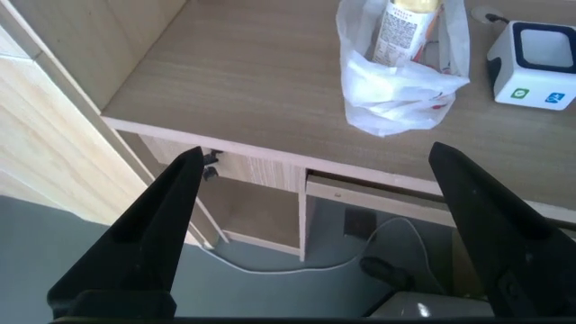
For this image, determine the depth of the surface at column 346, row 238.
1.001 metres.
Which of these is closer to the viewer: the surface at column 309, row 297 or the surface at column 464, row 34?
That would be the surface at column 464, row 34.
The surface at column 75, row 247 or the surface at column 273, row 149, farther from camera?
The surface at column 75, row 247.
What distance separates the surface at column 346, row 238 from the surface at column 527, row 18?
Approximately 0.735 metres.
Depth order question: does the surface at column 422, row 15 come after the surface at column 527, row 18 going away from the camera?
no
